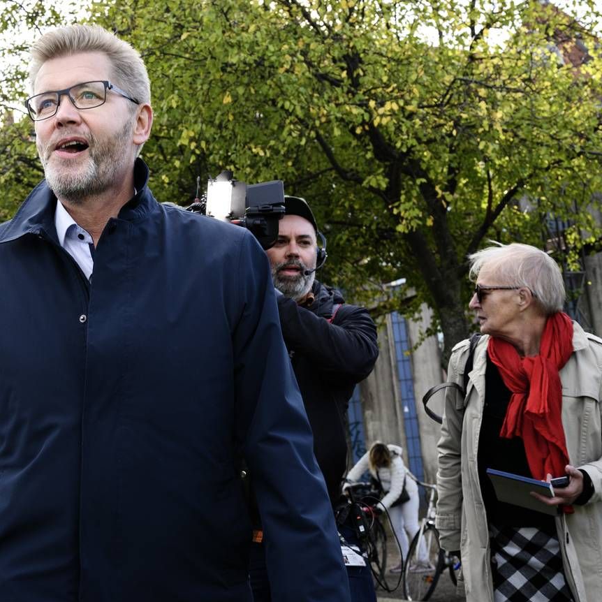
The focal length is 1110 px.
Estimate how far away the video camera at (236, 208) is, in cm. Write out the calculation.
Opposite edges: (196, 190), (278, 232)
Physical span ≈ 29.5 cm
Apparent span = sqrt((278 - 196)^2 + (232 - 190)^2) = 92 px
Depth = focal length * physical span / apparent span = 1110 * 29.5 / 92 = 355.9 cm
